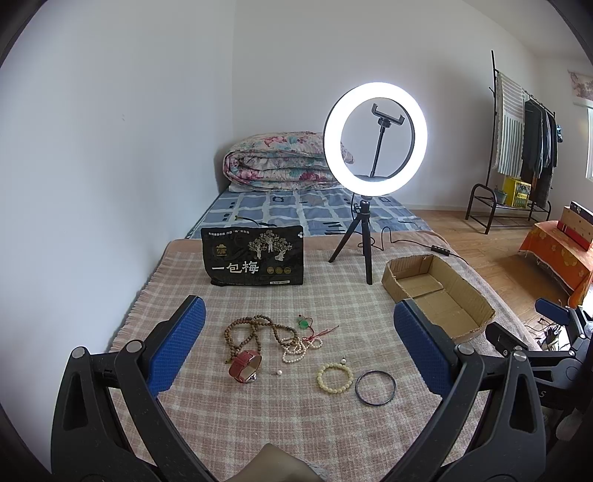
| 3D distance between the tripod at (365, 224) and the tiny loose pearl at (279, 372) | 0.384 m |
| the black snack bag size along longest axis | 0.236 m |
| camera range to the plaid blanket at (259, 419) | 0.252 m |
